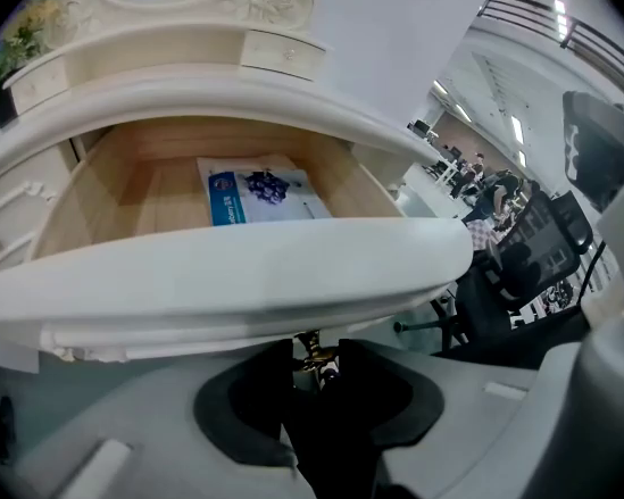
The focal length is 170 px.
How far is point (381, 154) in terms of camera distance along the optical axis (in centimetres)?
23.6

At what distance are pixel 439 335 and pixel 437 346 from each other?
0.084 meters

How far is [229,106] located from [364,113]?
0.426 feet

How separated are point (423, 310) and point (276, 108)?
4.529 feet

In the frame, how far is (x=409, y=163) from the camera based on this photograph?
26.6cm

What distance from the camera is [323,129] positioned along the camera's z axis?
145 mm

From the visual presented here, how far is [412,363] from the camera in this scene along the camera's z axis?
0.056 m

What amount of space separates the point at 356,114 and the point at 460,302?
0.844 meters

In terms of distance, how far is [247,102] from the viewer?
4.37 inches

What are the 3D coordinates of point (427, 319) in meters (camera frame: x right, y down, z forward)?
(0.822, 0.498, 1.015)

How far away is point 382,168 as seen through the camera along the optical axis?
0.863 feet

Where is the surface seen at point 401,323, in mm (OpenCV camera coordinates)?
(518, 426, 868)

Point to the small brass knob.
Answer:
(315, 354)

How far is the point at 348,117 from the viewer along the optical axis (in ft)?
0.460

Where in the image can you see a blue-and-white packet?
(255, 193)

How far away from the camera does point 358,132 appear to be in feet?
0.511
